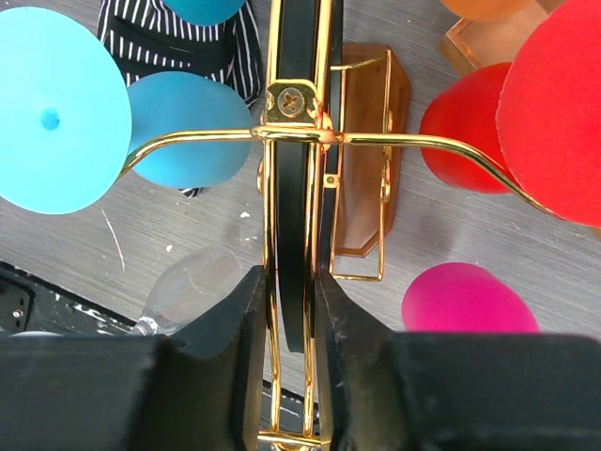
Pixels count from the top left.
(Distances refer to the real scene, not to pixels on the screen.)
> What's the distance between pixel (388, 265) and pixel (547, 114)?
approx. 306 millimeters
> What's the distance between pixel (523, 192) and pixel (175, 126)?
approx. 176 millimeters
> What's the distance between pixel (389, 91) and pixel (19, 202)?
approx. 301 millimeters
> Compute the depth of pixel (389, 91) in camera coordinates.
approx. 341 millimeters
